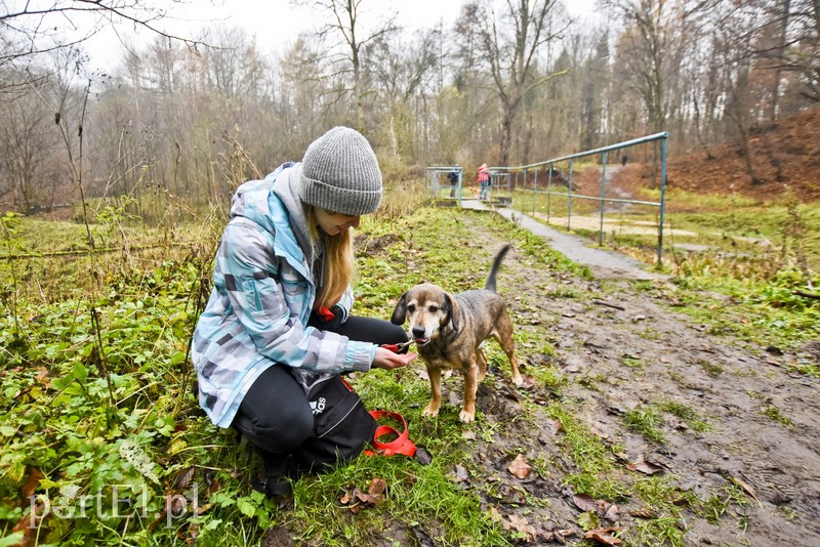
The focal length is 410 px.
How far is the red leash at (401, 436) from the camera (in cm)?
237.9
